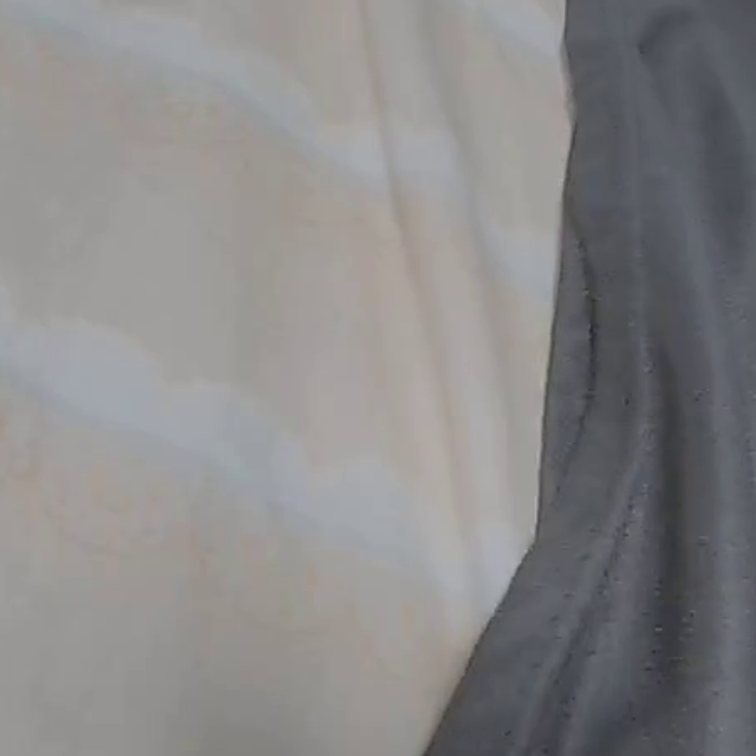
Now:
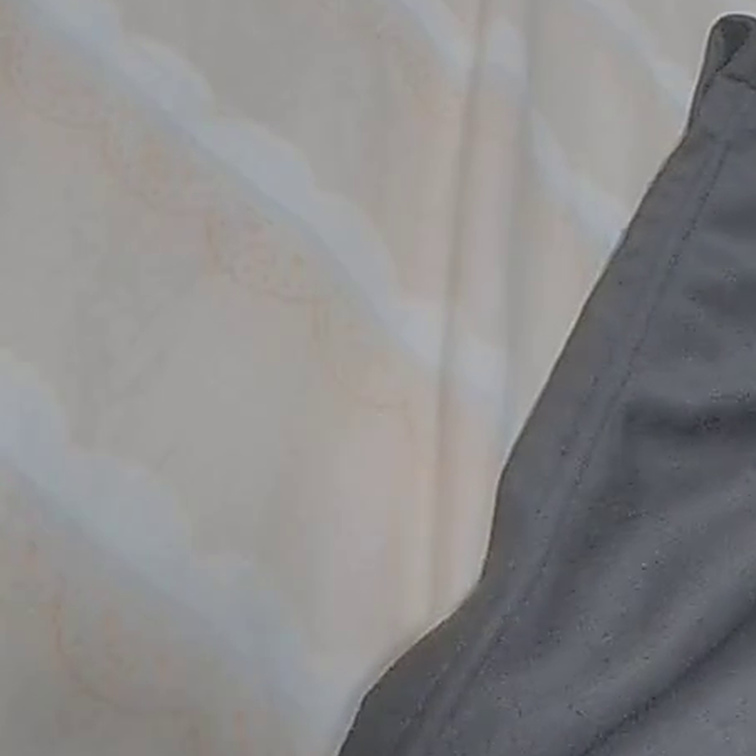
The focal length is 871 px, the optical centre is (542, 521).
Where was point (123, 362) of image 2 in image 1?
[59, 234]
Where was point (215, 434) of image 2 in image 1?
[166, 278]
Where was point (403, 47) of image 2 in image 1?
out of view
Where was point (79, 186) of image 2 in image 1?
out of view
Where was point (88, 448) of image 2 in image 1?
[39, 316]
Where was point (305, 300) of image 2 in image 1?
[231, 143]
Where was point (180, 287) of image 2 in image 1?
[102, 158]
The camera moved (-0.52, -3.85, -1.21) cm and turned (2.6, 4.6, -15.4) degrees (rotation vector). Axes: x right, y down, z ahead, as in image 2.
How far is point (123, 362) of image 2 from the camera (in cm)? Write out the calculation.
In image 1: (59, 234)
Lens distortion: too large to triangulate
Depth ≈ 14.6 cm
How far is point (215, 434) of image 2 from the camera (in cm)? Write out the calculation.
In image 1: (166, 278)
Lens distortion: too large to triangulate
Depth ≈ 15.3 cm
